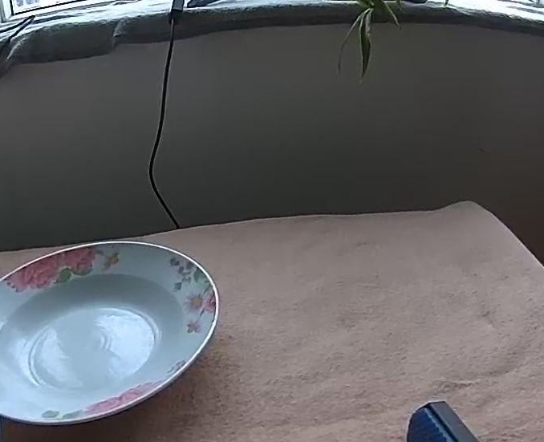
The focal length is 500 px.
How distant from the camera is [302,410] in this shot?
0.264 m

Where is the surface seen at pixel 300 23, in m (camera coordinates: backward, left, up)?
(-0.522, -0.037, 0.220)

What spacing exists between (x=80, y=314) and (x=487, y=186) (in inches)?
22.07

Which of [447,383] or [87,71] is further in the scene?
[87,71]

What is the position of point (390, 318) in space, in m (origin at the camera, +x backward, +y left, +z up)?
(-0.335, -0.084, -0.067)

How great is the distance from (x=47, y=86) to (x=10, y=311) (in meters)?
0.293

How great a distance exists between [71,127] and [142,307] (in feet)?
0.933

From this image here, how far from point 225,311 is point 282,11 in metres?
0.346

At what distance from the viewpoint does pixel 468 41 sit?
0.555 m

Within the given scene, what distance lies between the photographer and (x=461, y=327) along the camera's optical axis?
1.059 feet

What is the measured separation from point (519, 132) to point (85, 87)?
1.851ft

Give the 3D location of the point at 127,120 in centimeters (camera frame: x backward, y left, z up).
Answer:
(-53.1, 15.9, 11.5)

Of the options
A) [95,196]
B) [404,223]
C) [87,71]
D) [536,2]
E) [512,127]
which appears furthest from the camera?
[536,2]

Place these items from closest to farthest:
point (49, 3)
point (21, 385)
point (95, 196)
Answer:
point (21, 385) → point (95, 196) → point (49, 3)

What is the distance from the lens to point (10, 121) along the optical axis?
0.506 metres

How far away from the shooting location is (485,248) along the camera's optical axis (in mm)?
409

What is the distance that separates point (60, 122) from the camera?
1.696ft

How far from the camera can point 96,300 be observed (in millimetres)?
344

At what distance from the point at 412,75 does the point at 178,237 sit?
34.3 cm

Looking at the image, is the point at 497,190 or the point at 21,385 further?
the point at 497,190

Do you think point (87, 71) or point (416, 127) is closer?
point (87, 71)

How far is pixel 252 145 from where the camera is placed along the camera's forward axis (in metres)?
0.570

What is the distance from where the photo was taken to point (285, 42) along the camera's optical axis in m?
0.528
